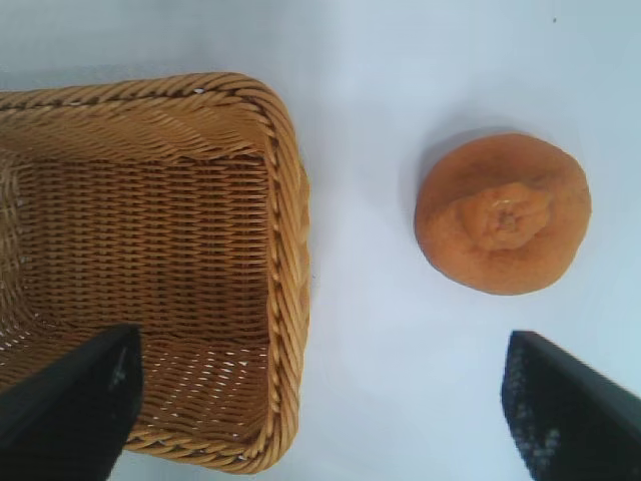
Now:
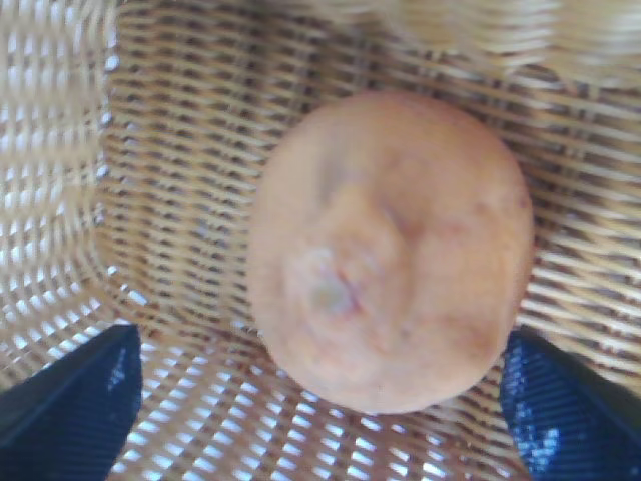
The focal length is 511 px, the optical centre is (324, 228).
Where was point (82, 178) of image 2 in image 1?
[12, 265]
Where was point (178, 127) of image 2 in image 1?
[55, 225]
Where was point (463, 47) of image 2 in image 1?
[155, 157]
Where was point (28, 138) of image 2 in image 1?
out of view
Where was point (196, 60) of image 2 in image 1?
[57, 191]
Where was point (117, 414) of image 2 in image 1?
on the gripper
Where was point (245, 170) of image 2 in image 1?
[89, 236]
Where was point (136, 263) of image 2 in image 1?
[47, 303]
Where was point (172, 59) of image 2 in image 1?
[46, 193]
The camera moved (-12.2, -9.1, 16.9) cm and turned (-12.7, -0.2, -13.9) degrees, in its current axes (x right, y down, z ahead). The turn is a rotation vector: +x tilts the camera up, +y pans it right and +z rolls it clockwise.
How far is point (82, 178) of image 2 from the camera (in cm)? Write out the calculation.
Same point in image 1: (12, 265)
Lens distortion: small
Corrected for the turn = (12, 265) rotated by (12.7, 0.2, 13.9) degrees = (21, 74)
Disparity in y = 74 - 178 = -104 px
Pixels from centre = 74 - 228 = -154 px
Depth = (focal length * move down - pixels from centre * move ahead) / disparity = (511 * (-9.1) - (-154) * 16.9) / (-104) = (-4650.1 - (-2602.6)) / (-104) = -2047.5 / (-104) = 19.7 cm
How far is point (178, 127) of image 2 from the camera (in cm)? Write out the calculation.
Same point in image 1: (55, 225)
Lens distortion: small
Corrected for the turn = (55, 225) rotated by (12.7, 0.2, 13.9) degrees = (69, 43)
Disparity in x = 69 - 178 = -109 px
Pixels from centre = 69 - 324 = -255 px
Depth = (focal length * move right - pixels from centre * move ahead) / disparity = (511 * (-12.2) - (-255) * 16.9) / (-109) = (-6234.2 - (-4309.5)) / (-109) = -1924.7 / (-109) = 17.7 cm
